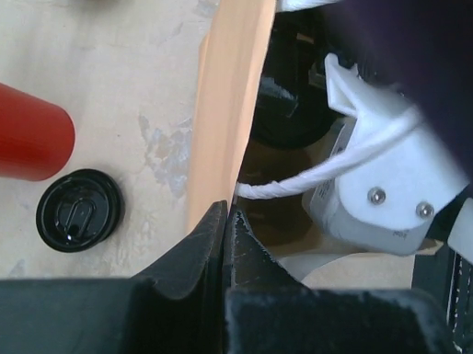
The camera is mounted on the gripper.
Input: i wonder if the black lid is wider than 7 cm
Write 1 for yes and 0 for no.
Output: 1
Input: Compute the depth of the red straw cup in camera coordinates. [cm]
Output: 36.8 cm
